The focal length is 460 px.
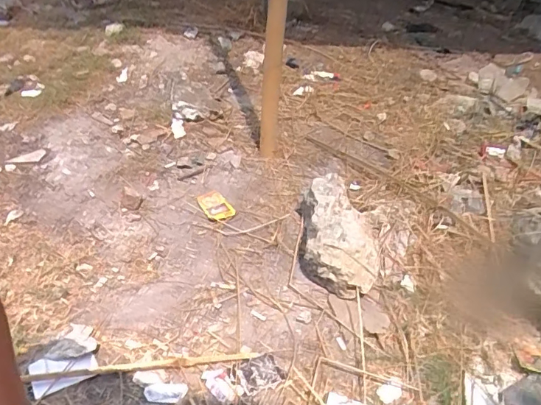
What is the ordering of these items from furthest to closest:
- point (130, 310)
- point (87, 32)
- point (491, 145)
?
point (87, 32) > point (491, 145) > point (130, 310)

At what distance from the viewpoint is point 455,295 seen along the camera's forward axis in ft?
3.196

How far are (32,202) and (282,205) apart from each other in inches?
23.86

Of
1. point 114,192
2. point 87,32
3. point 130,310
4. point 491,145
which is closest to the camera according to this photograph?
point 130,310

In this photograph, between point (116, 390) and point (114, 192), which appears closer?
point (116, 390)

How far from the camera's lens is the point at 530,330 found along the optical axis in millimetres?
905

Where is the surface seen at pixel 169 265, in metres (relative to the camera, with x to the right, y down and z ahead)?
(-0.223, 0.139, 1.011)

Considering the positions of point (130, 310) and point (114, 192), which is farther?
point (114, 192)

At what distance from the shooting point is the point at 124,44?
5.429 feet

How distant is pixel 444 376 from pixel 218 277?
486mm

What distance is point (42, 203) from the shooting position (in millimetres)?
1104

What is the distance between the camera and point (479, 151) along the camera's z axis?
136.5cm

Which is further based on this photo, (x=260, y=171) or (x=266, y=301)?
(x=260, y=171)

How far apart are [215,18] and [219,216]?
112.3 centimetres

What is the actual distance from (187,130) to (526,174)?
990 mm

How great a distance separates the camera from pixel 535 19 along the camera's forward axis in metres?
2.157

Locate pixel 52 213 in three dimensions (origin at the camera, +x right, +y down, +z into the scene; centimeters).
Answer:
(-51.5, 2.7, 108.0)

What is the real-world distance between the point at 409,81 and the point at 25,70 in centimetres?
138.4

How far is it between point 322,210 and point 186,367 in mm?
434

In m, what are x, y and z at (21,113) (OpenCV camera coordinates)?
(-0.741, -0.267, 1.361)

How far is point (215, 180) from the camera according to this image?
1.243 meters

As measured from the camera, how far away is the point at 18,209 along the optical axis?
1071mm

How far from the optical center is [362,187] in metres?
1.244
